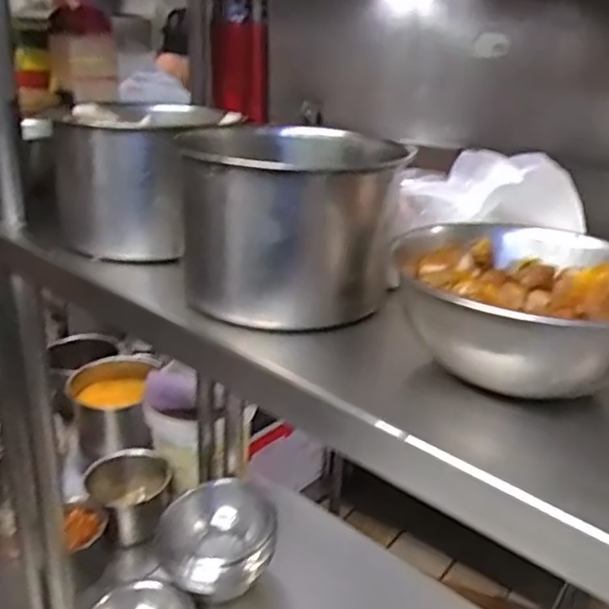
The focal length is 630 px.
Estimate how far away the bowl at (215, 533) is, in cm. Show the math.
Endpoints: (216, 479), (215, 603)
True size ≈ 18.3 cm
Size in pixels = sqrt((216 - 215)^2 + (603 - 479)^2) = 124 px
Depth = focal length * true size / size in pixels = 630 * 18.3 / 124 = 93.0 cm
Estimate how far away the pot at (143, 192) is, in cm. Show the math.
Endpoints: (53, 121), (242, 121)
True size ≈ 17.8 cm
Size in pixels = 242 - 53 = 189 px
Depth = focal length * true size / size in pixels = 630 * 17.8 / 189 = 59.3 cm
